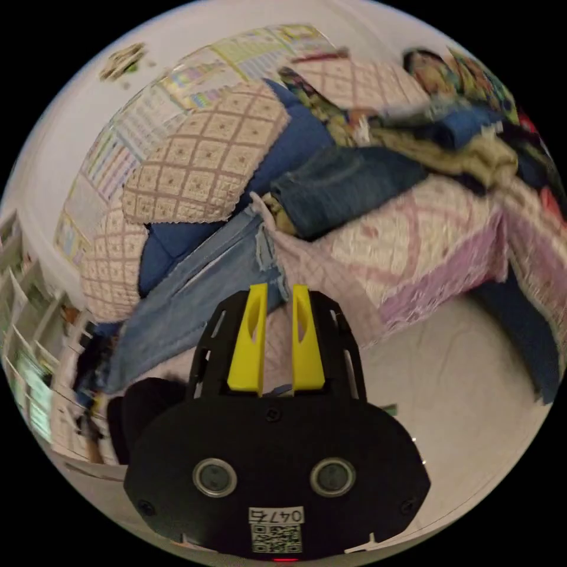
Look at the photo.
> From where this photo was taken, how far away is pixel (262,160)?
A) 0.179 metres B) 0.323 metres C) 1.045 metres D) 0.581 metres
D
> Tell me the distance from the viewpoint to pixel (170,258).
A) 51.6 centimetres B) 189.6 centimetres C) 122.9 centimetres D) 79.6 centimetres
D
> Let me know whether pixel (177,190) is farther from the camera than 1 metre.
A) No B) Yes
A
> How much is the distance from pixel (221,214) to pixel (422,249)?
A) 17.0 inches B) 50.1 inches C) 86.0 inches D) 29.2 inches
D
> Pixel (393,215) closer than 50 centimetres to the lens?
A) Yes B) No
A
